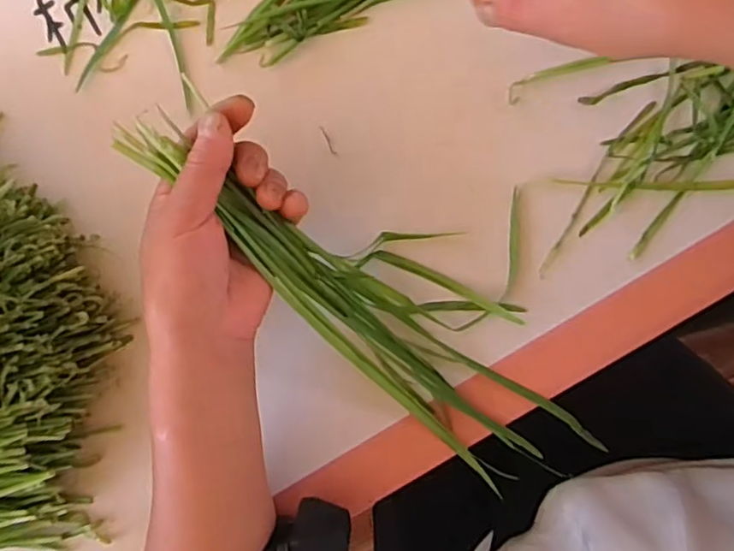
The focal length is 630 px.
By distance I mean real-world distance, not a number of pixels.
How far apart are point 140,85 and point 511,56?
0.768 feet

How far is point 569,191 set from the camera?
36.3cm

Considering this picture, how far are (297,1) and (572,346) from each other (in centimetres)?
26.6

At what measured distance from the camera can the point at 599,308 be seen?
35.9 cm

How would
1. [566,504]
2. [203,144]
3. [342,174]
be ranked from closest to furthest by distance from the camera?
[203,144] < [566,504] < [342,174]

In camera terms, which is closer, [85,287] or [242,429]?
[242,429]

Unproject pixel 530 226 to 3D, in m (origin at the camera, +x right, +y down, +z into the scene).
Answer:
(0.096, -0.029, 0.366)

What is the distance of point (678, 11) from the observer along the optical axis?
0.24 meters

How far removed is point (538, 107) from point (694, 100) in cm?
8.5

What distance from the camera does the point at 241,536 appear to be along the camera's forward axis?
32.4 cm

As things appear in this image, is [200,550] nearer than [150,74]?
Yes

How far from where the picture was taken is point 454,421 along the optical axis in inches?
14.46

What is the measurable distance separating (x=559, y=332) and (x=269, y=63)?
0.784 ft

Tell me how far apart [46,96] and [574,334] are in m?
0.37

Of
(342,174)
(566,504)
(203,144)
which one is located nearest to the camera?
(203,144)

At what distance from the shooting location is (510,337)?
14.45 inches

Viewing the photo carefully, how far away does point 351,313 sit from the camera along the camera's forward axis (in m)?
0.35

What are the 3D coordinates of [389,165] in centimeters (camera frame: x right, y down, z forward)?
(1.4, -6.8, 38.6)

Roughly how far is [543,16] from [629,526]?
239mm

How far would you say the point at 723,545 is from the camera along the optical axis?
0.915 ft

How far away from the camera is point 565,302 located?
0.36 meters

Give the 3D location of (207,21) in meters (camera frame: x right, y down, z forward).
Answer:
(-0.103, -0.163, 0.403)
